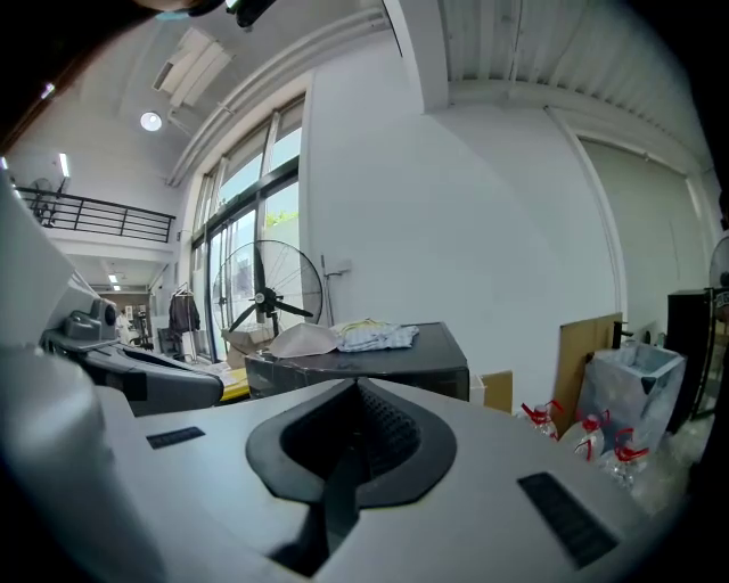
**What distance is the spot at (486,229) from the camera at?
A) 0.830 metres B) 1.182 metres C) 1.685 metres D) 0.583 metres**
A)

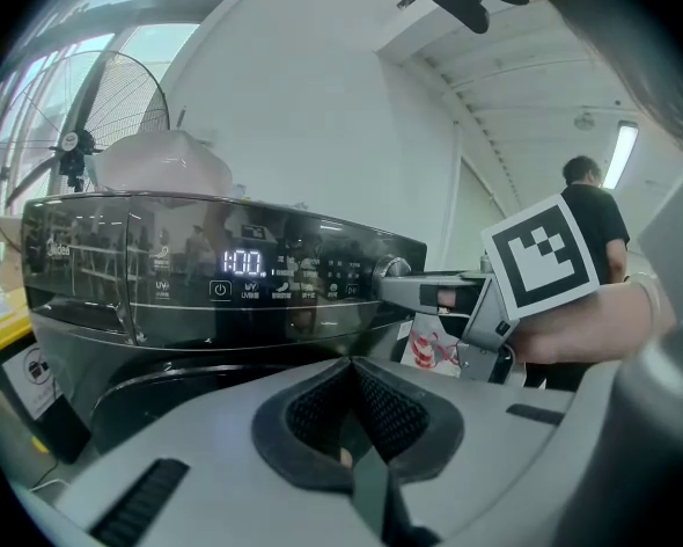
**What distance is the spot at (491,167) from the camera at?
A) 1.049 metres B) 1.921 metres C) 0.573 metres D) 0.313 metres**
B)

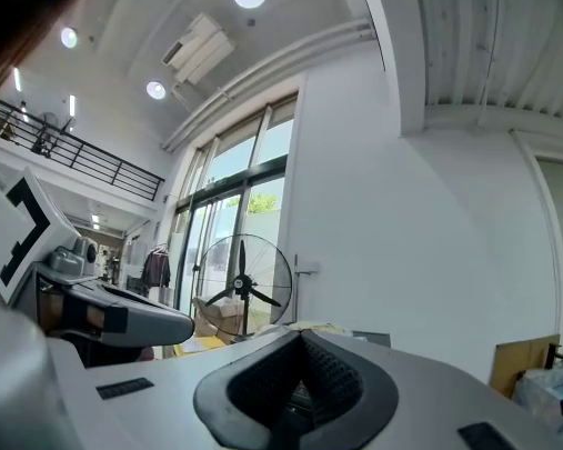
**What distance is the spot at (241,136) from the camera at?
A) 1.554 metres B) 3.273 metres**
B)

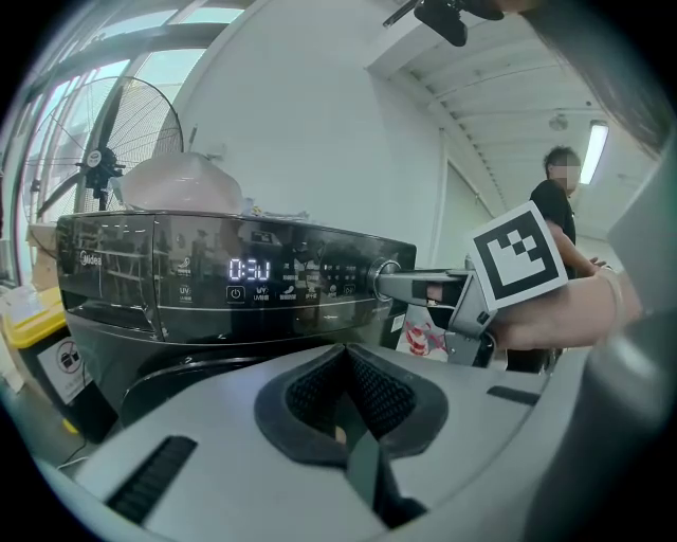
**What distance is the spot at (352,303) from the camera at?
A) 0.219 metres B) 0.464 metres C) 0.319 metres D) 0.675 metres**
A)

